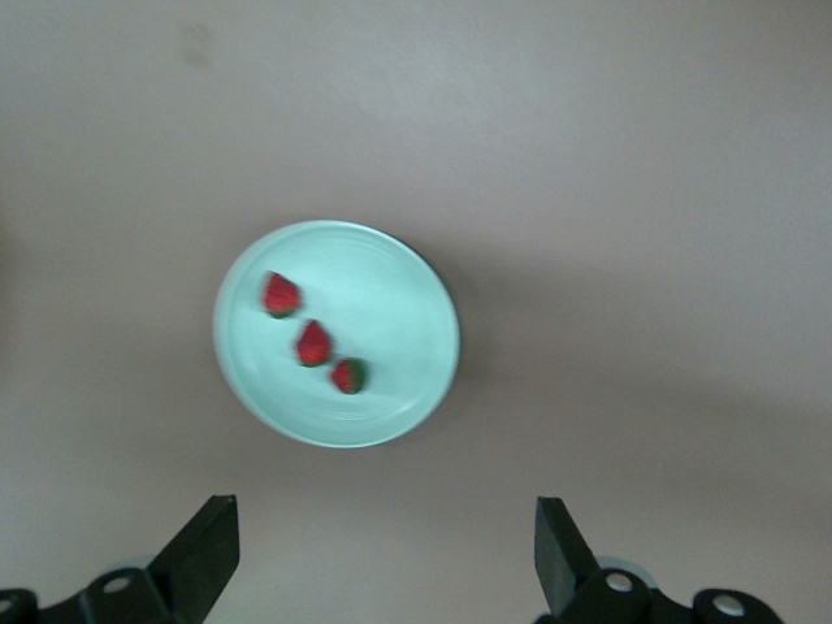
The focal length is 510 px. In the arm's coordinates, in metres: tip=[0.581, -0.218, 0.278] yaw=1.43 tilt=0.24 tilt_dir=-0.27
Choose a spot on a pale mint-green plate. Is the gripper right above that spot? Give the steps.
Pale mint-green plate: at (382, 306)
Spot straight below the gripper: (417, 288)
Offset right in the picture ≈ -0.030 m
Offset up in the picture ≈ -0.016 m
Picture right, in the arm's axes = (cos(yaw), sin(yaw)) = (cos(1.43), sin(1.43)) = (0.140, 0.990)
Picture up, in the arm's axes = (-sin(yaw), cos(yaw)) = (-0.990, 0.140)
Move = offset right × picture right + offset up × picture up = -0.030 × (0.140, 0.990) + (-0.016) × (-0.990, 0.140) = (0.012, -0.032) m
Goal = tip + move = (0.581, -0.218) + (0.012, -0.032) = (0.593, -0.250) m
Distance to move = √(0.012² + (-0.032)²) = 0.034 m
Lined up (within 0.02 m)? 0.034 ≥ 0.02, so no
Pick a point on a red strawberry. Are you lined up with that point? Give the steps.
Red strawberry: at (313, 347)
Spot straight below the gripper: (417, 288)
Offset right in the picture ≈ -0.086 m
Offset up in the picture ≈ -0.044 m
Picture right, in the arm's axes = (cos(yaw), sin(yaw)) = (cos(1.43), sin(1.43)) = (0.140, 0.990)
Picture up, in the arm's axes = (-sin(yaw), cos(yaw)) = (-0.990, 0.140)
Move = offset right × picture right + offset up × picture up = -0.086 × (0.140, 0.990) + (-0.044) × (-0.990, 0.140) = (0.032, -0.091) m
Goal = tip + move = (0.581, -0.218) + (0.032, -0.091) = (0.613, -0.309) m
Distance to move = √(0.032² + (-0.091)²) = 0.096 m
Lined up (within 0.02 m)? 0.096 ≥ 0.02, so no
